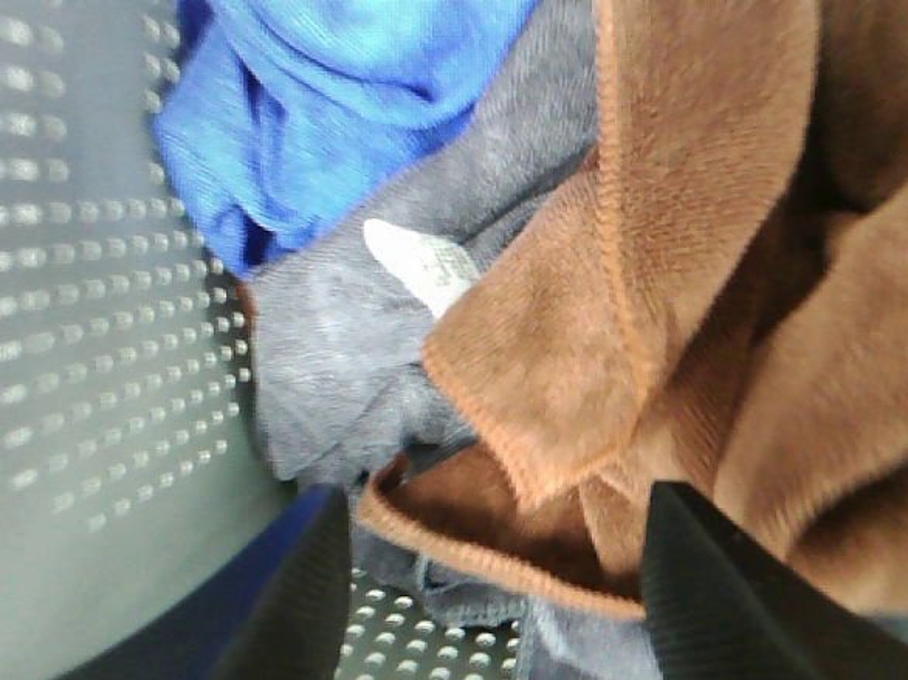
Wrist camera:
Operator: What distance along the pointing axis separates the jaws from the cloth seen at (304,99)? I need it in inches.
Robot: 4.9
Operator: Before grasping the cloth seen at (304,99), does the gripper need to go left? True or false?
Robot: True
